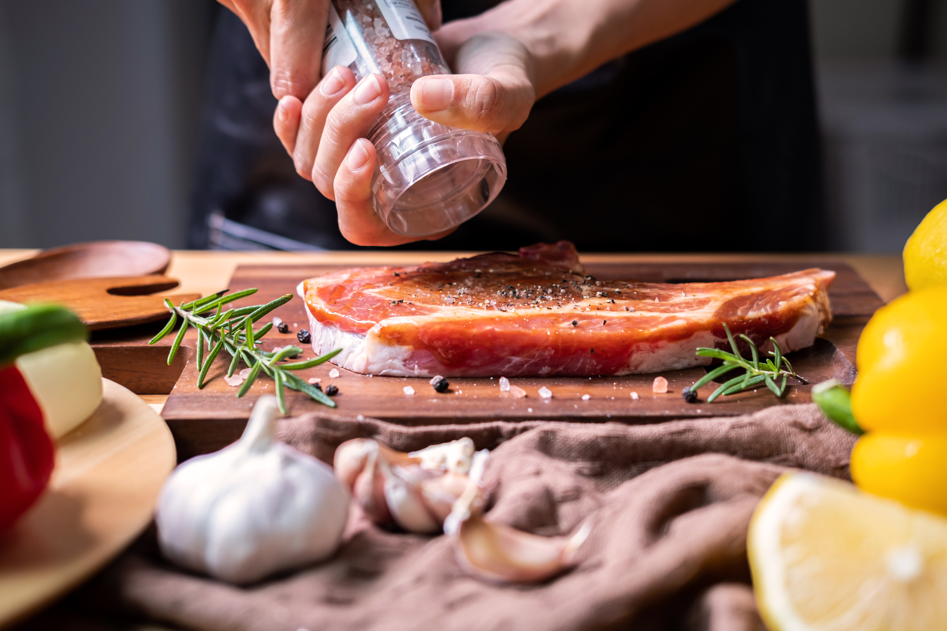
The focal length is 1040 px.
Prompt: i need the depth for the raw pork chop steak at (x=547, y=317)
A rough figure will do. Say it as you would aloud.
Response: forty centimetres

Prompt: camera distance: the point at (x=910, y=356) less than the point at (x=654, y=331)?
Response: yes

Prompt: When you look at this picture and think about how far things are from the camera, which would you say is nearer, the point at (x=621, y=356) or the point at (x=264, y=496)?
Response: the point at (x=264, y=496)

